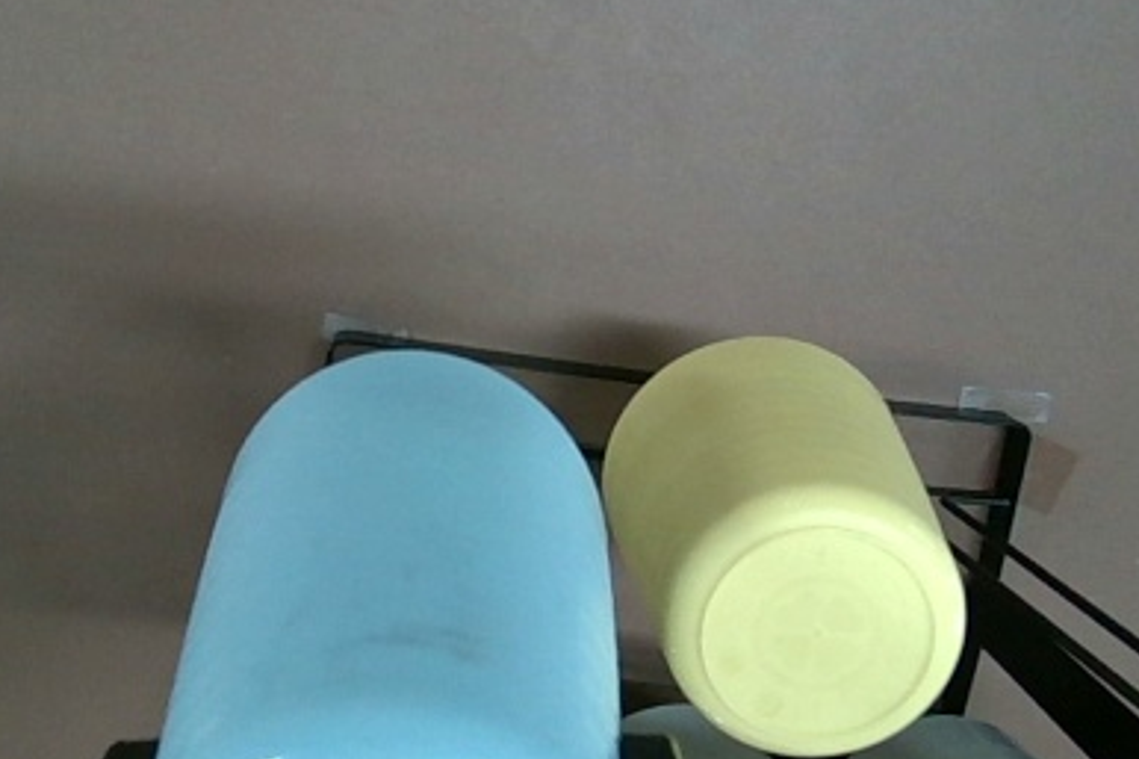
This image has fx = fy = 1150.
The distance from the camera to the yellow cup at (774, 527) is 8.4 in.
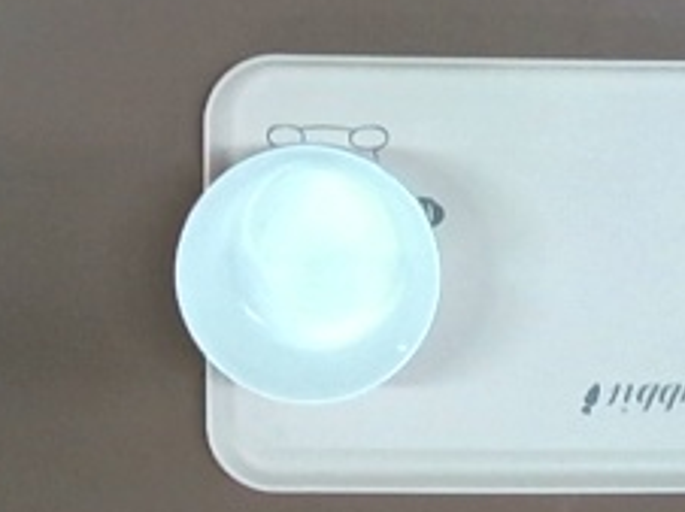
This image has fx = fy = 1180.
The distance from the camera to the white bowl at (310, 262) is 22.4 in.
